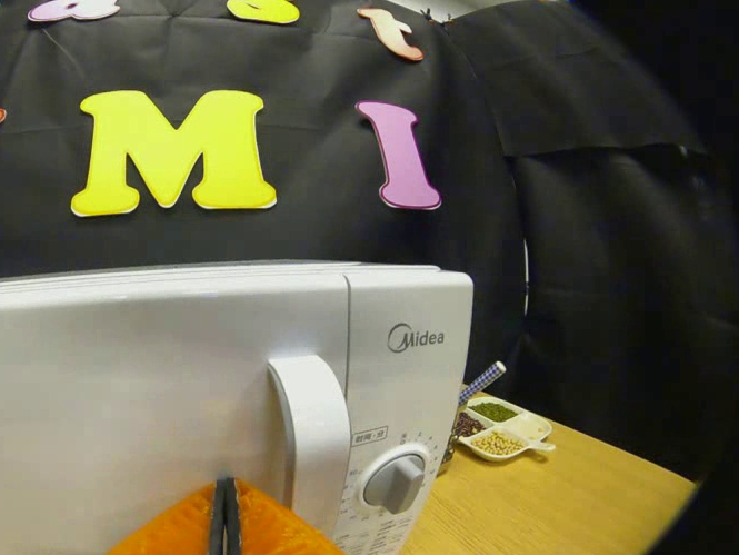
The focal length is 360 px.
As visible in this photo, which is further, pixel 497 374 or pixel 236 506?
pixel 497 374

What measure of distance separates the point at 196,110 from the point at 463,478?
2.385 feet

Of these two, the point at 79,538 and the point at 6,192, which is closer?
the point at 79,538

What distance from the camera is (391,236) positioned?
0.686 meters

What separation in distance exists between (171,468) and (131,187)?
0.520 metres

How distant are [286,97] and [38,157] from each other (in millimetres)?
472

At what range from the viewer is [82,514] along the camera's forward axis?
7.4 cm

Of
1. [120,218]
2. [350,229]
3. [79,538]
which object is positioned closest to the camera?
[79,538]

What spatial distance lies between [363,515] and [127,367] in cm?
14.3

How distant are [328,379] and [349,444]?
0.027 meters

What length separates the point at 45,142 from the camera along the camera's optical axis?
358mm

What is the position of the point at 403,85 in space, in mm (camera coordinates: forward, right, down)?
(763, 139, -529)

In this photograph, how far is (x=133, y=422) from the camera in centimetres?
9.0

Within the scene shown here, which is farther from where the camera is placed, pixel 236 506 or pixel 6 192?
pixel 6 192

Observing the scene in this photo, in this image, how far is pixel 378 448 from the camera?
14.4 centimetres

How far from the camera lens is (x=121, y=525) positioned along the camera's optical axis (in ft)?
0.271

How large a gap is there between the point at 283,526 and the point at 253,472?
1.41 inches

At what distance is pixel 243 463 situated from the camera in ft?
0.367

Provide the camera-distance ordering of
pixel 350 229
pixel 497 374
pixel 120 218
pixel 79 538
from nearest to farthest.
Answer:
pixel 79 538 → pixel 497 374 → pixel 120 218 → pixel 350 229

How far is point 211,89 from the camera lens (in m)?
0.538

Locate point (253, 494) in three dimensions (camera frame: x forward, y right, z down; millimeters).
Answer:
(103, -36, 90)

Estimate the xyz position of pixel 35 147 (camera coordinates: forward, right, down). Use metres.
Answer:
(0.347, -0.490, -0.280)

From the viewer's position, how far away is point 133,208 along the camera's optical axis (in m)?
0.447
